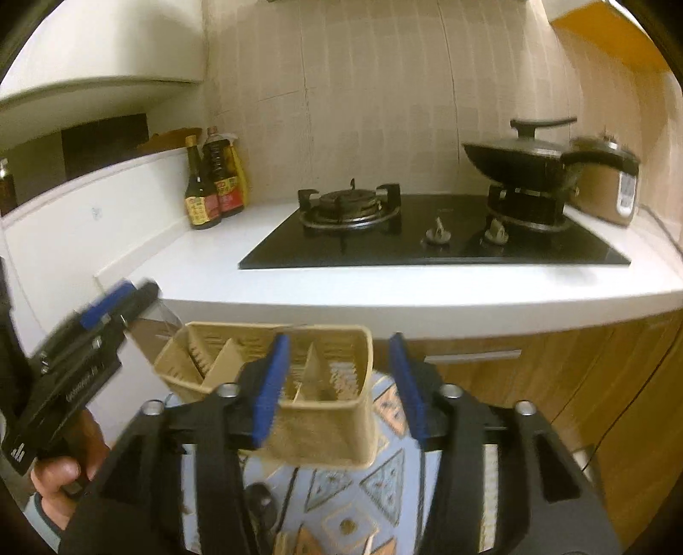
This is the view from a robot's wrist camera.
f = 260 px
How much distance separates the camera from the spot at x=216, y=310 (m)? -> 0.335 m
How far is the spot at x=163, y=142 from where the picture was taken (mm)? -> 597 mm
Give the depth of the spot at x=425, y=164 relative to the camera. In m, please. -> 0.723 m
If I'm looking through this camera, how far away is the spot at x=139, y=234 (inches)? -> 20.1 in
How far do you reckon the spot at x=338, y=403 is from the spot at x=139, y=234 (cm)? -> 64.6 cm
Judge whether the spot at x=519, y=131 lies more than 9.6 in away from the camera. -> yes
